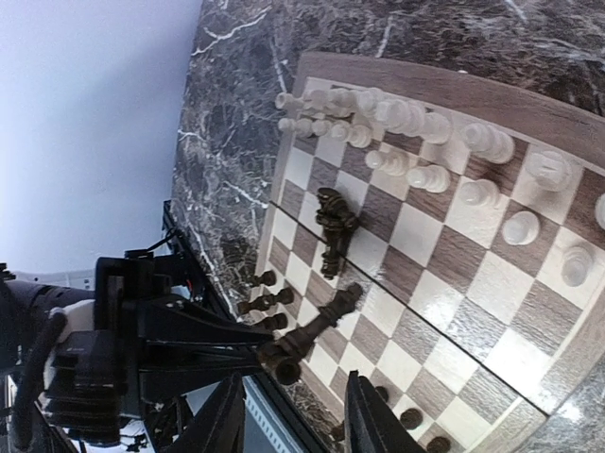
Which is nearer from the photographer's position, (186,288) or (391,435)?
(391,435)

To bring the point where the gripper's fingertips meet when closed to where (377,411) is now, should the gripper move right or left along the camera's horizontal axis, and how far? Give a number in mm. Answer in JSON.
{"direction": "right", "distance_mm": 21}

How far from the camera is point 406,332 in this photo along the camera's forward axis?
0.196 meters

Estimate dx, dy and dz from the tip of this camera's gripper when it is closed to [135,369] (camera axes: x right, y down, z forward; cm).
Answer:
(-8.4, 2.3, 5.3)

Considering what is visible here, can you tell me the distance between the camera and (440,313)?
175 millimetres

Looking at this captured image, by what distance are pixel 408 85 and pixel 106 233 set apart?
0.769 metres

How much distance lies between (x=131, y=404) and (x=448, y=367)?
0.185 m

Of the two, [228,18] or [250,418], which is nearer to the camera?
[228,18]

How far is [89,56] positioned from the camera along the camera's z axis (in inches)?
19.59

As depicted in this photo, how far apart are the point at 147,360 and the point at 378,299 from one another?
15.2 centimetres

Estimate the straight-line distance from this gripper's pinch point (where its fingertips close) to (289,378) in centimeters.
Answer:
7.0

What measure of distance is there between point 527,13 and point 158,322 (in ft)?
0.899

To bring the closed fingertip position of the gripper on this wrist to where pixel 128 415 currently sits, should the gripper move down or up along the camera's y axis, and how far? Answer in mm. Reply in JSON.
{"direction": "down", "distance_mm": 52}

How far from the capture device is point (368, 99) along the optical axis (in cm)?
14.9

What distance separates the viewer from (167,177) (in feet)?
2.398

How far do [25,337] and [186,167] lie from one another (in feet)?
1.597

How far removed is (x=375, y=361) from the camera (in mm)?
219

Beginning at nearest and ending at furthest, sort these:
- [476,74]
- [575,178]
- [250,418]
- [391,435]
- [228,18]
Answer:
[391,435]
[575,178]
[476,74]
[228,18]
[250,418]

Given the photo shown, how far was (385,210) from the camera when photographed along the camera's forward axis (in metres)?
0.204

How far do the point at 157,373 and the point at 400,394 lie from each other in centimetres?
16.2

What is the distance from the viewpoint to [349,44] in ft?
0.803

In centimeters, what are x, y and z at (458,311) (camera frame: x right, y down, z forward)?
(9.4, 4.9, 16.5)

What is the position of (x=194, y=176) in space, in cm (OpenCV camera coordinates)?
(-17.8, -9.2, 55.7)

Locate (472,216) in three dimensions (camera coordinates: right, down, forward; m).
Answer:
(0.096, -0.006, 0.156)

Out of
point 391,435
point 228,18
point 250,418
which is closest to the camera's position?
point 391,435

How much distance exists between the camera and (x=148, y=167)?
0.693m
